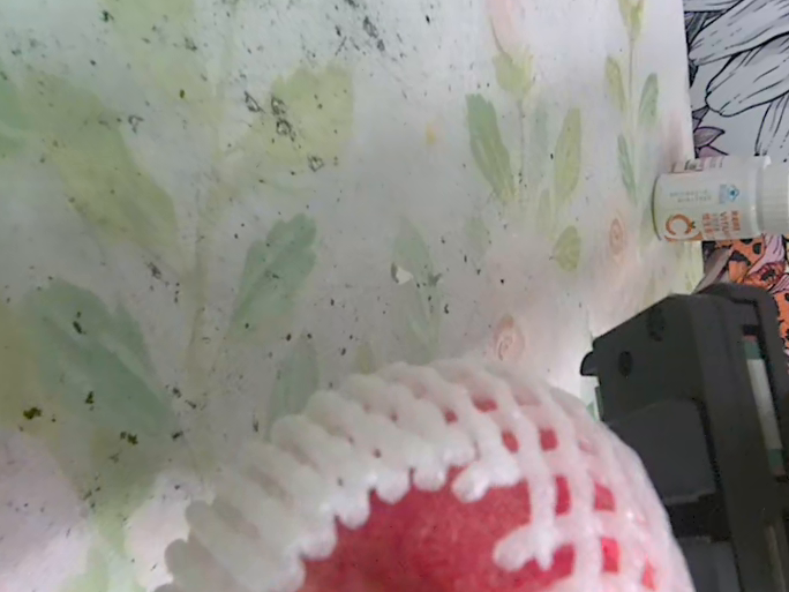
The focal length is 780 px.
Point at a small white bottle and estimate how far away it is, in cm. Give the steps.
Location: (726, 195)
Opposite edges: (726, 156), (726, 240)
Apparent size = 240 - 156 = 84 px
Real size ≈ 5.0 cm
Depth = focal length * real size / apparent size = 780 * 5.0 / 84 = 46.4 cm
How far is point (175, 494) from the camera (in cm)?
18.6
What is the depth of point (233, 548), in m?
0.094
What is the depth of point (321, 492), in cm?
9.3
